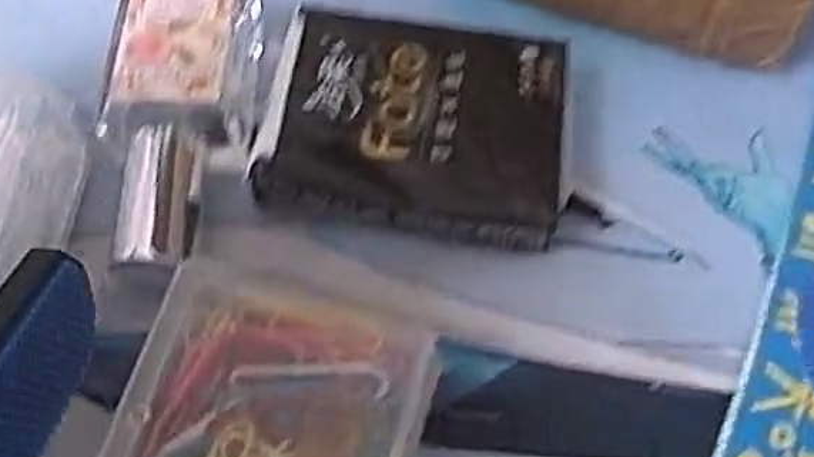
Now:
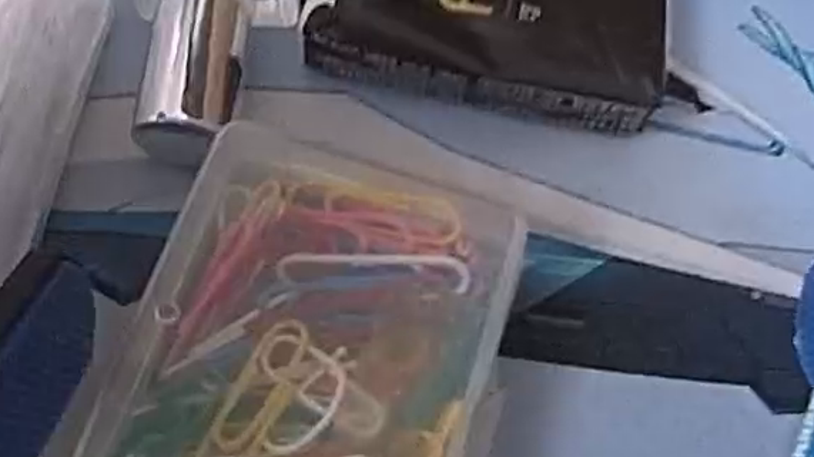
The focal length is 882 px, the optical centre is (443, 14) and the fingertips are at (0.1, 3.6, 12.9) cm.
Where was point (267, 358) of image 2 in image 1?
[223, 450]
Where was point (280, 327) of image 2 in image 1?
[233, 425]
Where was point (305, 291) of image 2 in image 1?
[253, 396]
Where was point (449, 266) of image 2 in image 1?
[371, 373]
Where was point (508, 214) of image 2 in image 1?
[422, 328]
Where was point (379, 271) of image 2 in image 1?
[314, 378]
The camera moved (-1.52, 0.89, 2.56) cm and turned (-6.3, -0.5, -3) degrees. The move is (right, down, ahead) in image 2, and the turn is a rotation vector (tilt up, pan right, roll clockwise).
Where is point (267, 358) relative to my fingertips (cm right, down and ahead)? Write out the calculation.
Same point in image 1: (223, 450)
Lens distortion: too large to triangulate
Estimated depth ≈ 11.6 cm
Right of the camera ≈ -2.5 cm
Down from the camera ≈ 4.9 cm
From the fingertips = (right, down, depth) − fingertips = (-2.5, 4.9, 11.6) − (0.1, 3.6, 12.9) = (-2.6, 1.3, -1.3) cm
Between the fingers? maybe
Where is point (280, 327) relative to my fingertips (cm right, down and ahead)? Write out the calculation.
Same point in image 1: (233, 425)
Lens distortion: too large to triangulate
Estimated depth ≈ 11.9 cm
Right of the camera ≈ -2.3 cm
Down from the camera ≈ 4.5 cm
From the fingertips = (right, down, depth) − fingertips = (-2.3, 4.5, 11.9) − (0.1, 3.6, 12.9) = (-2.4, 0.9, -1.0) cm
Between the fingers? maybe
